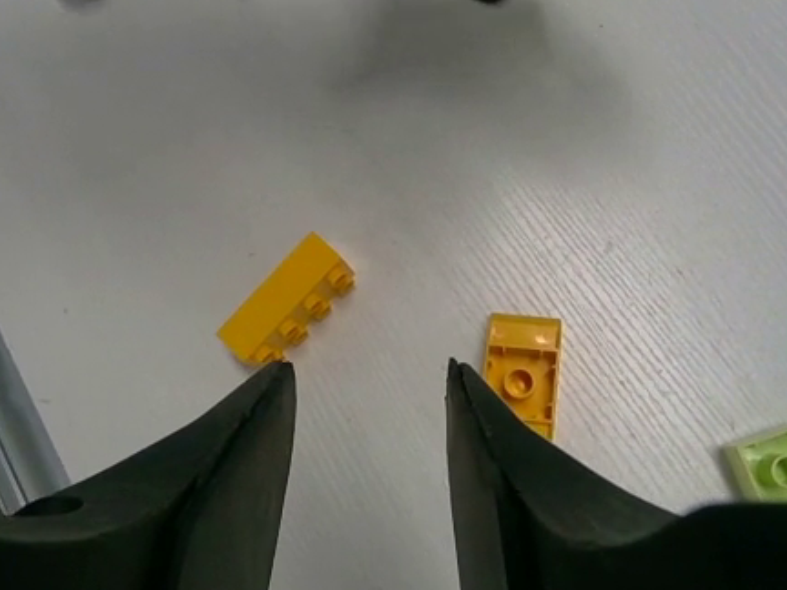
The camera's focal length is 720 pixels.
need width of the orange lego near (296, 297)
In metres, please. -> 0.028
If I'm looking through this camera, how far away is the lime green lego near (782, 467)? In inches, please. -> 11.5
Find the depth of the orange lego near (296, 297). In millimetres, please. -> 317
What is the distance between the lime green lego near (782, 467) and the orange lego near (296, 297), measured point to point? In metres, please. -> 0.217
